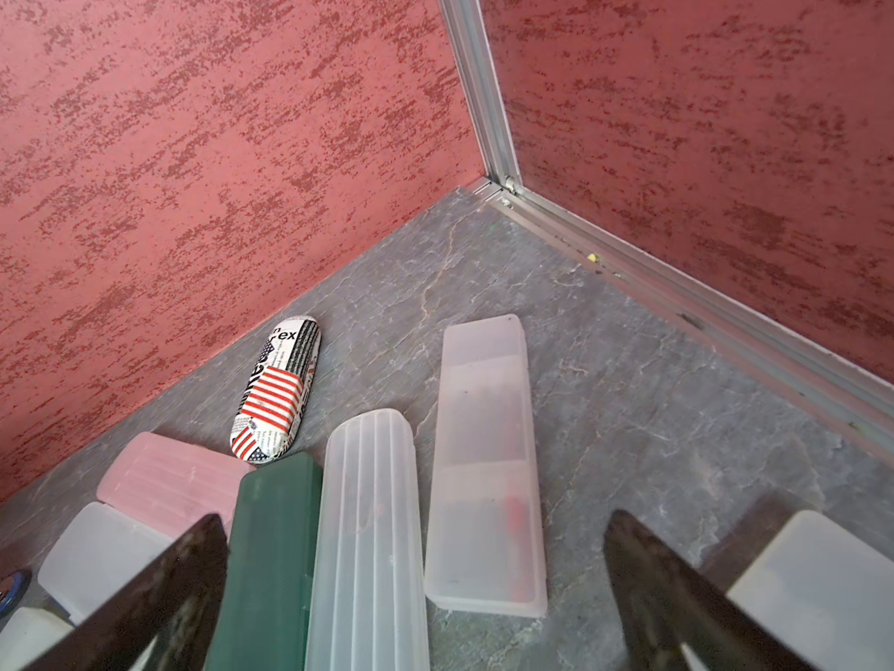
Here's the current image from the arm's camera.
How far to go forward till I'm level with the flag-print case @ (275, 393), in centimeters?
24.6
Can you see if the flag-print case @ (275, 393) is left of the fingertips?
Yep.
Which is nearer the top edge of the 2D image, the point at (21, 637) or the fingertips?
The fingertips.
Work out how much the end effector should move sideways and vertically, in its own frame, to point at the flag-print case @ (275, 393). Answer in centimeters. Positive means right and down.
(-13.4, 14.2)
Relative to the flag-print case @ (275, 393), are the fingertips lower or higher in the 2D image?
Lower.
